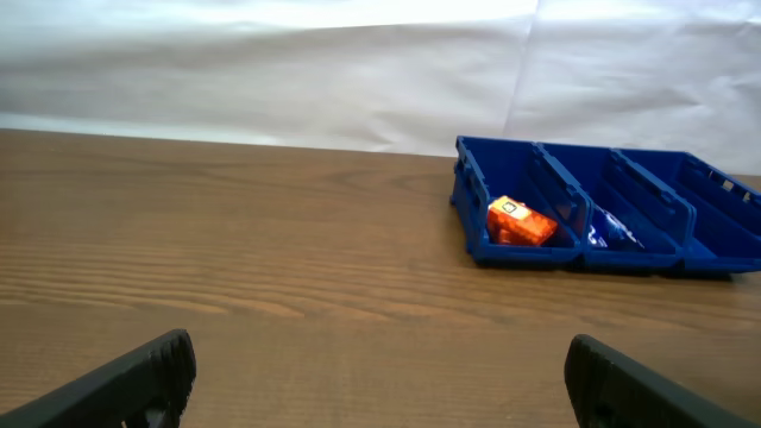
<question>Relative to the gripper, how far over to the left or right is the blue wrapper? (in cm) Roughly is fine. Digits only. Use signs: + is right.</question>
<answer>23</answer>
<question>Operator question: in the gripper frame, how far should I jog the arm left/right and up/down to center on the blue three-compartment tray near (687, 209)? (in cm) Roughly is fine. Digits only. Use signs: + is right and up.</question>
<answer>[28, -8]</answer>
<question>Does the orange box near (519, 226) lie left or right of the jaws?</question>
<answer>right</answer>
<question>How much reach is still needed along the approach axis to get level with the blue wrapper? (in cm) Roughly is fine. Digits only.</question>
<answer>29</answer>
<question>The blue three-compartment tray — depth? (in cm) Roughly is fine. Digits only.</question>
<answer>36</answer>
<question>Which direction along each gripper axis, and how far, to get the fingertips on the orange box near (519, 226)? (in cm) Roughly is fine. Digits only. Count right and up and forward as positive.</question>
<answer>[13, -11, 27]</answer>
